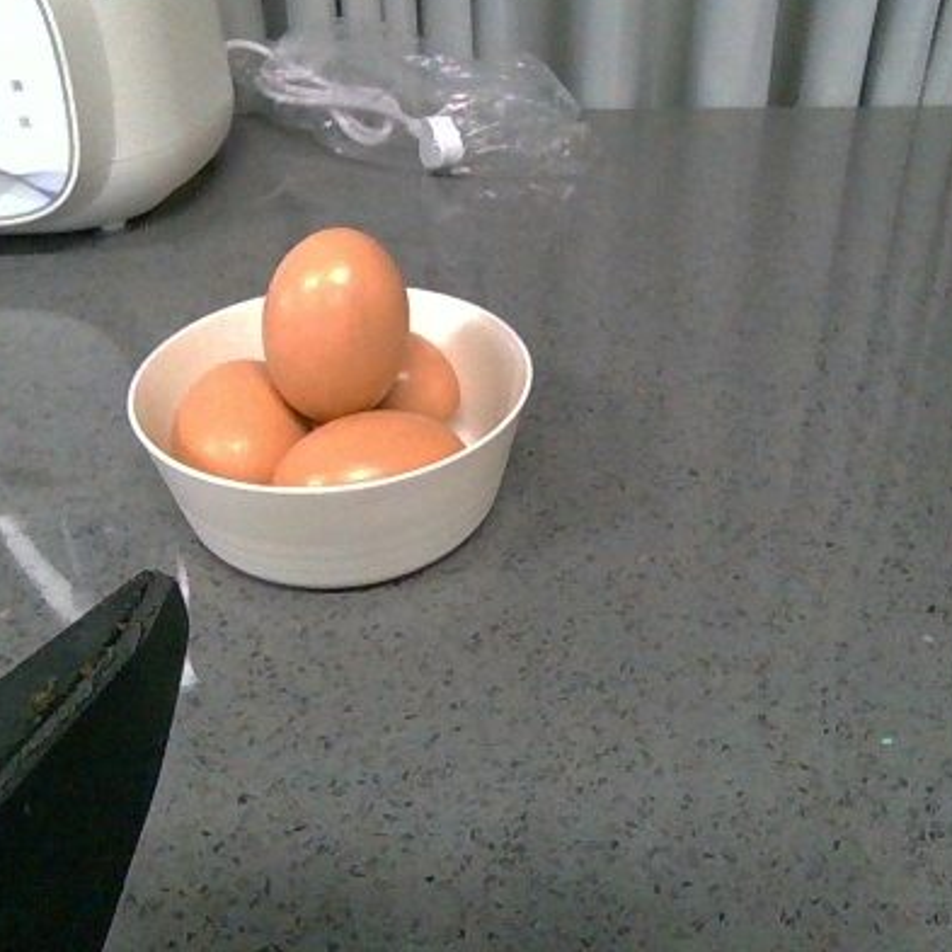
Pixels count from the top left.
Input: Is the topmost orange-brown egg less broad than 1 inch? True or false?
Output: false
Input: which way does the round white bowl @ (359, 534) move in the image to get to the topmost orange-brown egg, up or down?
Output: up
